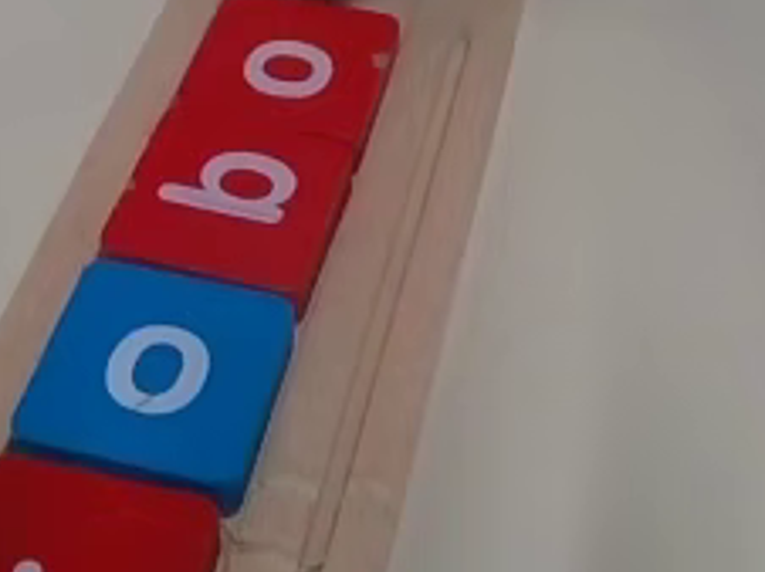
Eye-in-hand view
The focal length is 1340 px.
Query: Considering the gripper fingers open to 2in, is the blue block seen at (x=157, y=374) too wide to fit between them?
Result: No.
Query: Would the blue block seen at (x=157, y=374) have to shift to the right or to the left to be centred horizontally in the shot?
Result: right
